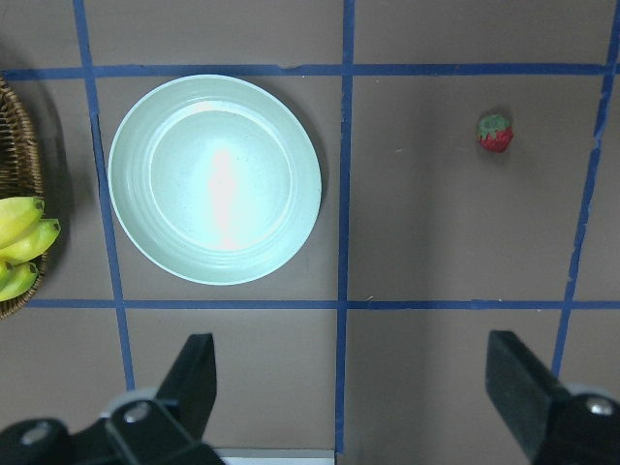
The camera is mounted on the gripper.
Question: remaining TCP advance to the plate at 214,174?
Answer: approx. 28.9 centimeters

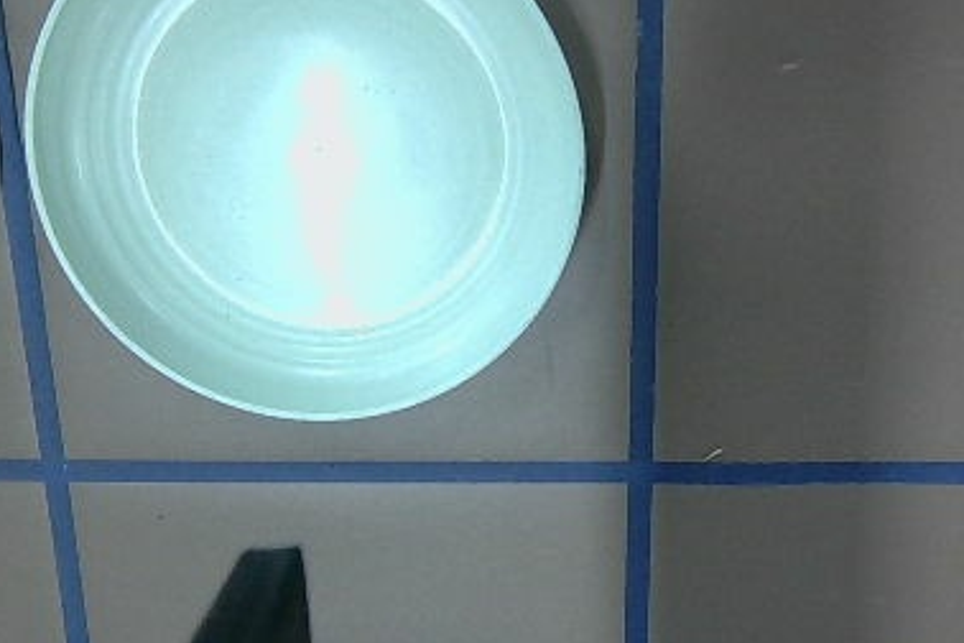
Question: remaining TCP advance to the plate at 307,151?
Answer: approx. 29.1 centimeters

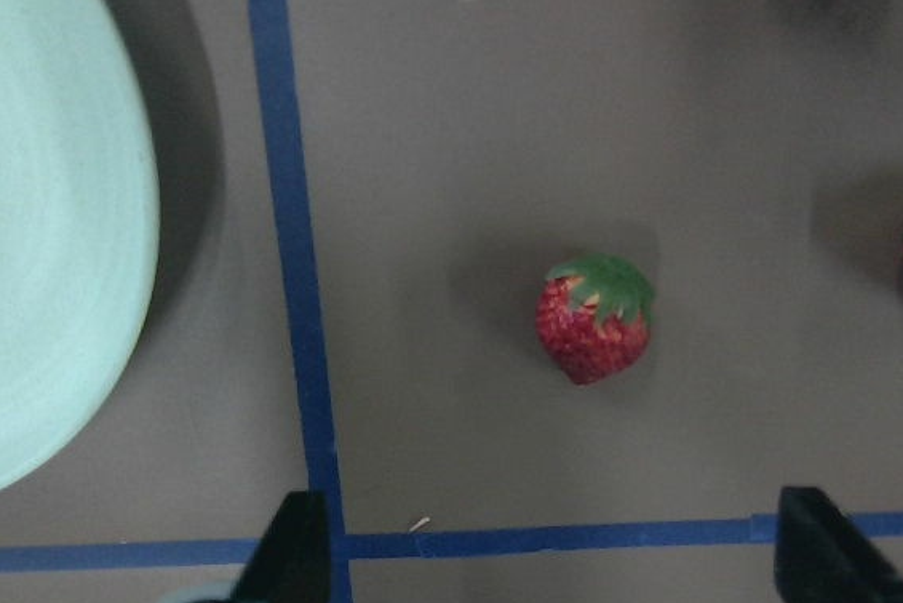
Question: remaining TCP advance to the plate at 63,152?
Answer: approx. 4.1 centimeters

